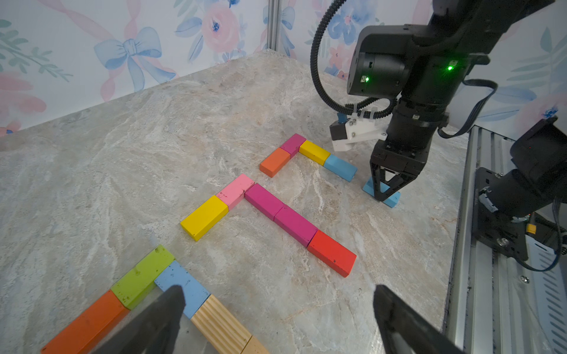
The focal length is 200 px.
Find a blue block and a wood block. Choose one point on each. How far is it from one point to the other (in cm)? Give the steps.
Blue block: pixel (174, 275), depth ≈ 23.0 cm
Wood block: pixel (209, 213), depth ≈ 28.4 cm
Offset in the image plane ≈ 6.4 cm
Depth offset = 28.4 - 23.0 = 5.4 cm
Distance = √(offset in the image plane² + depth offset²) = √(6.4² + 5.4²) = 8.4 cm
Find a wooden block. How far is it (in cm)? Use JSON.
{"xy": [221, 328], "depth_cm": 20.4}
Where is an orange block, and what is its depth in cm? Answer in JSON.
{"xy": [91, 326], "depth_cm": 19.5}
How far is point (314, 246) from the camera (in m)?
0.27
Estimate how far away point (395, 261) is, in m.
0.28
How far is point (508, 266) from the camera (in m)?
0.30
